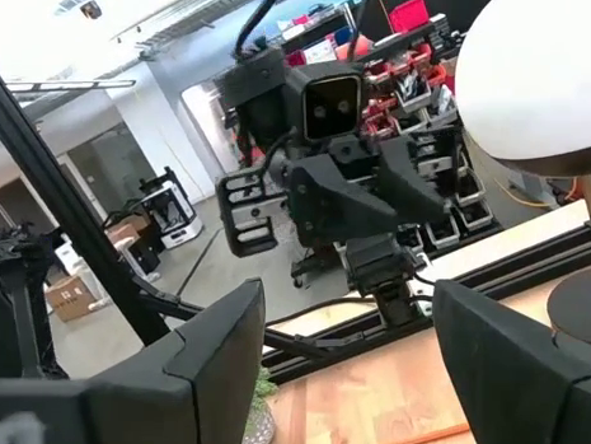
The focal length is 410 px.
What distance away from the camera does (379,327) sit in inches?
25.60

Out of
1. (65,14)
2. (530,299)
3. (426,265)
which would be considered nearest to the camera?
(530,299)

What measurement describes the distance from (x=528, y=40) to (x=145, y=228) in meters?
5.317

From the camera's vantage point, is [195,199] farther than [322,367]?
Yes

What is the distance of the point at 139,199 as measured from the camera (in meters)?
5.468

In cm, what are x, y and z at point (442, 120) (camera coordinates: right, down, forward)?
(74.1, -51.1, 204.6)

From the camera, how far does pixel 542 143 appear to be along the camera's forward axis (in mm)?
358

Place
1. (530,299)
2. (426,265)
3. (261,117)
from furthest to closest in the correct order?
1. (426,265)
2. (530,299)
3. (261,117)

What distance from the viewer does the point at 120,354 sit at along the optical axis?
321.2 centimetres

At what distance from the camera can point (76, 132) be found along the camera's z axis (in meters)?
5.297

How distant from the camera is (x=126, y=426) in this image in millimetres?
41

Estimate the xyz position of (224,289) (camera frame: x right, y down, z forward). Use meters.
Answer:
(-0.603, 0.573, 3.517)

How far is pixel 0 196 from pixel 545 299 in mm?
5772

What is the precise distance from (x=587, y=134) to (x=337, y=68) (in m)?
0.224

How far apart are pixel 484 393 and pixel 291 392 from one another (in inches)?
23.98

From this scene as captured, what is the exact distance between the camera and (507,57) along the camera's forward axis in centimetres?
36.2

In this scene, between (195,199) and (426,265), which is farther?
(195,199)

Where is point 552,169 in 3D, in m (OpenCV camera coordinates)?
(0.246, -0.050, 0.385)

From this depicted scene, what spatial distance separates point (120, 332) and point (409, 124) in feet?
9.832

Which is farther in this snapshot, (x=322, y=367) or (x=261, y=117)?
(x=322, y=367)

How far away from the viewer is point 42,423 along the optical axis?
0.036 metres

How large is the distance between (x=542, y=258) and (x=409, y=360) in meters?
0.262

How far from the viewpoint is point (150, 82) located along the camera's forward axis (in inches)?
210.78
